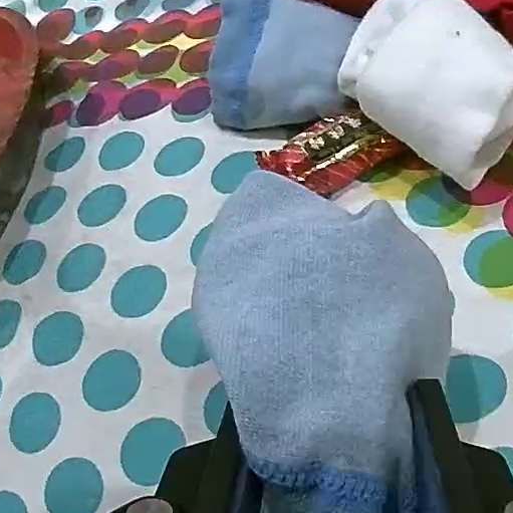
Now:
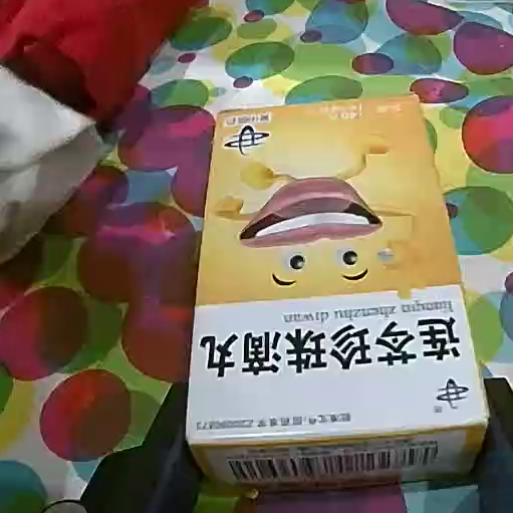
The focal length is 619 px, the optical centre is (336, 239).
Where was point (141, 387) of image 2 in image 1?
out of view
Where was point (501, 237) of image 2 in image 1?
out of view
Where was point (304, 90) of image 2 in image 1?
out of view
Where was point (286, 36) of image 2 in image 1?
out of view
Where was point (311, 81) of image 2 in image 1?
out of view
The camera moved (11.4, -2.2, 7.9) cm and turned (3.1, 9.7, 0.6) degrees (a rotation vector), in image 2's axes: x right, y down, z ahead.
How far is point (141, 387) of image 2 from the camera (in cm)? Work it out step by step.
Same point in image 1: out of view, so can't triangulate
Depth by eye ~ 13.5 cm
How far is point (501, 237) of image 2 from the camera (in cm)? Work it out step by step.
Same point in image 1: out of view, so can't triangulate
Depth by eye ~ 15.4 cm
